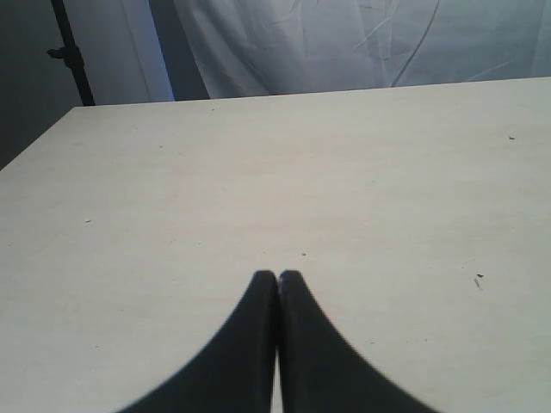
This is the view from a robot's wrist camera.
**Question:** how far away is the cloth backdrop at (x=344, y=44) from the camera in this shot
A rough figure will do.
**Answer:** 31in

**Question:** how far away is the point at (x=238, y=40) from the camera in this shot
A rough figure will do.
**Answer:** 34in

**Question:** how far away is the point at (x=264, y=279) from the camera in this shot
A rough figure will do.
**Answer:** 4in

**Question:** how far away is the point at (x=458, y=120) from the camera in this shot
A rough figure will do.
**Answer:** 22in

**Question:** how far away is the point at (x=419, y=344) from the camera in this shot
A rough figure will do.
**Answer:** 11in

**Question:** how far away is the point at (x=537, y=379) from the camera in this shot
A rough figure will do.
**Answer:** 10in

